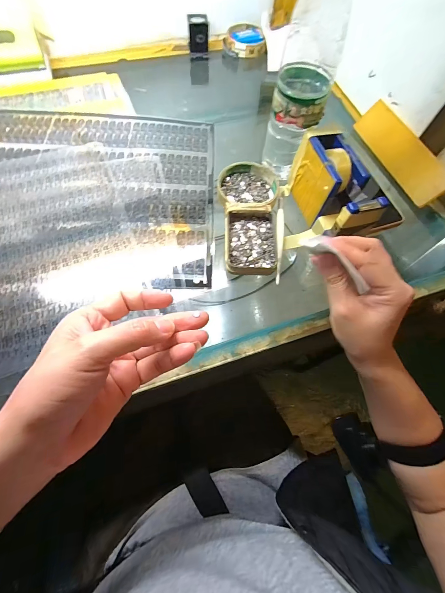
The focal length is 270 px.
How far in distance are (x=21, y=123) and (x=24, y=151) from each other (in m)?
0.063

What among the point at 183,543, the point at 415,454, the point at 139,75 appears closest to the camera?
the point at 183,543

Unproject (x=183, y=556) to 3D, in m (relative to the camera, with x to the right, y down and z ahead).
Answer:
(-0.034, 0.224, 0.229)

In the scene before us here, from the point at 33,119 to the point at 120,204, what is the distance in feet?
0.762

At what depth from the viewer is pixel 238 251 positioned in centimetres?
32.8

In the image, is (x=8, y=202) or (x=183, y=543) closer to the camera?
(x=183, y=543)

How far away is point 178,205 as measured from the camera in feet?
1.166

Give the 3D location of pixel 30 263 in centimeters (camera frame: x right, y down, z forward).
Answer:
(-22.1, -3.9, 30.9)

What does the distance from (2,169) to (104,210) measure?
170mm

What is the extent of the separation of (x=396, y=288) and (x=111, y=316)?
225 millimetres

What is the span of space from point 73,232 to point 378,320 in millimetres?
344

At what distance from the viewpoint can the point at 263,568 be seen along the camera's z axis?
19.9cm

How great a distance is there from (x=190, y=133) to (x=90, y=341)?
39.4 cm

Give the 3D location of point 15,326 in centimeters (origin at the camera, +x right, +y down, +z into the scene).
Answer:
(-22.1, 3.2, 28.5)

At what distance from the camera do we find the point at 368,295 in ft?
0.748

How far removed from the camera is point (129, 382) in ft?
0.641

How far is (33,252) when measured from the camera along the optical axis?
12.38 inches

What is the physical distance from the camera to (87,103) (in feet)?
1.466

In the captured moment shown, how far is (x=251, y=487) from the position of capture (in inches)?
14.36

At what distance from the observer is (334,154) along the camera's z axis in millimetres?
299

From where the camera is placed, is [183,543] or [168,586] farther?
[183,543]

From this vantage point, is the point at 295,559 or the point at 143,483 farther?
the point at 143,483

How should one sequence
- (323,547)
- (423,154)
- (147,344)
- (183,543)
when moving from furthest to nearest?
(423,154), (183,543), (323,547), (147,344)
